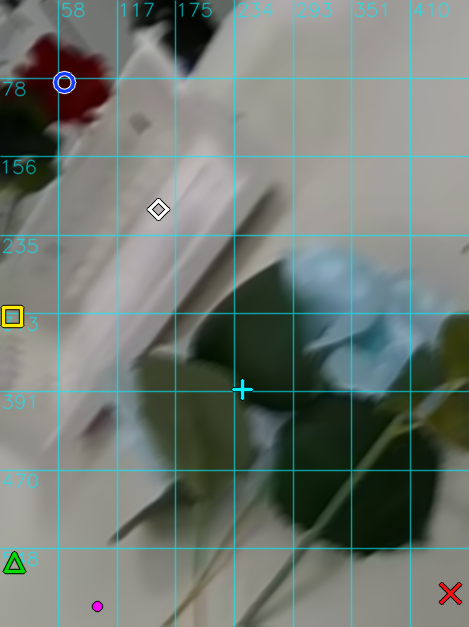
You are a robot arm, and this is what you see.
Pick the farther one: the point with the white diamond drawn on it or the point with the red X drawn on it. The point with the white diamond drawn on it, by depth.
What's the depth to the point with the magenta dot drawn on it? Roughly 0.642 m from the viewpoint.
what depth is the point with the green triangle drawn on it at It's roughly 0.819 m from the lens.
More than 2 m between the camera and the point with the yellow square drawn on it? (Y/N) N.
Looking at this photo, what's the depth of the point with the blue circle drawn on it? Somewhere near 0.744 m.
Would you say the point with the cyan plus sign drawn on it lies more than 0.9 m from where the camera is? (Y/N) N.
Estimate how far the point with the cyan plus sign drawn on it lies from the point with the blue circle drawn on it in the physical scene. Close to 0.378 m.
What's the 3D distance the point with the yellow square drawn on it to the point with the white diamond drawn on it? I get 0.210 m.
